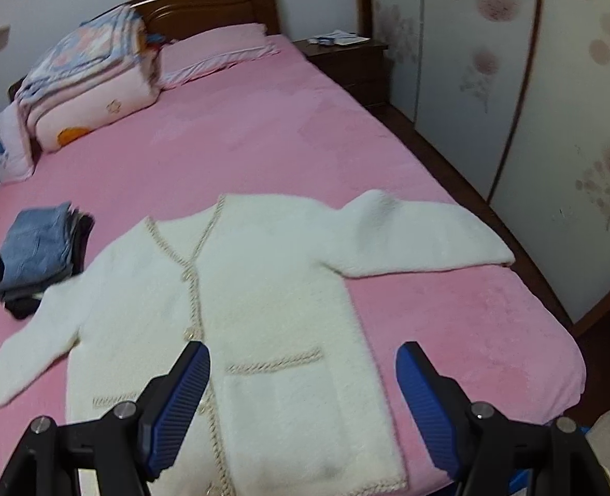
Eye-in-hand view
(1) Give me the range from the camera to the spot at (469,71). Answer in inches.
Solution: I'd estimate 43.1 in.
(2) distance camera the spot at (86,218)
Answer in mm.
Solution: The depth is 713 mm.
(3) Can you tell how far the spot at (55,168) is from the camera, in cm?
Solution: About 101.0 cm.
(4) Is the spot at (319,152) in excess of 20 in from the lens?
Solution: Yes
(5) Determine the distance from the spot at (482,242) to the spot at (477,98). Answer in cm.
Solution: 94.9 cm
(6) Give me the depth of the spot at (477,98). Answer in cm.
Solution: Roughly 112.6 cm.
